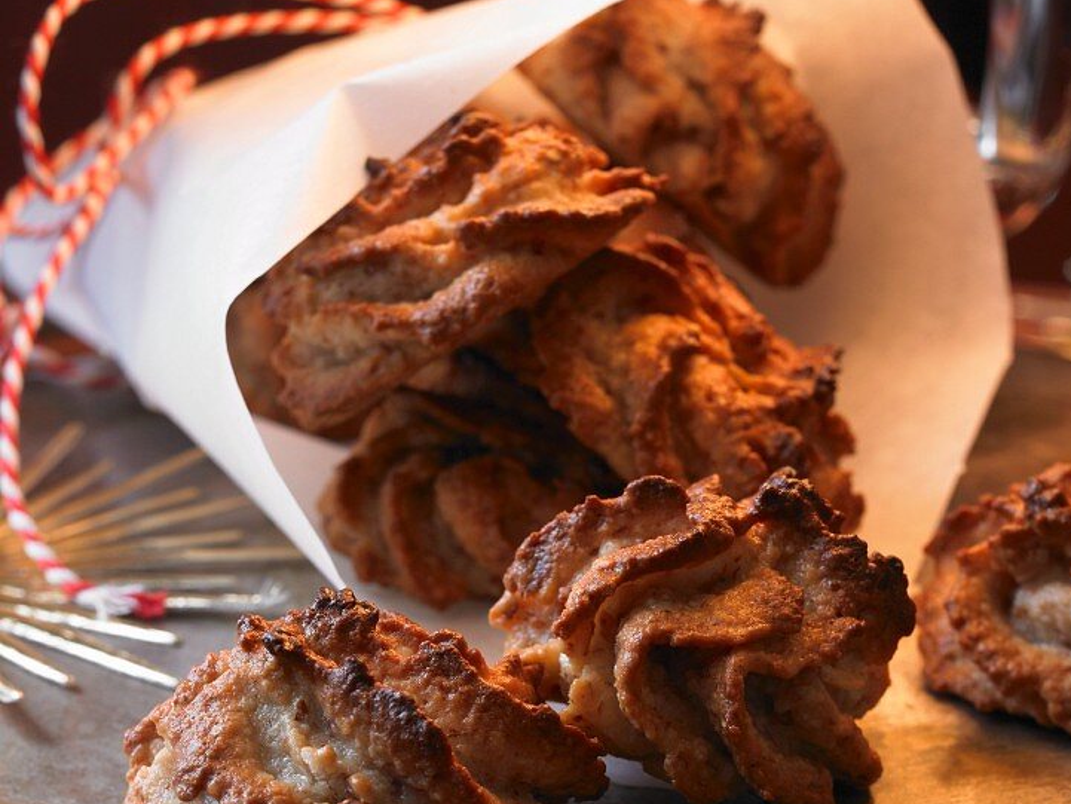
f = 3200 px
**Question:** How far is the baked cookie at pixel <346, 779> from me, looking through this camera, in m?
**Answer:** Somewhere near 0.377 metres.

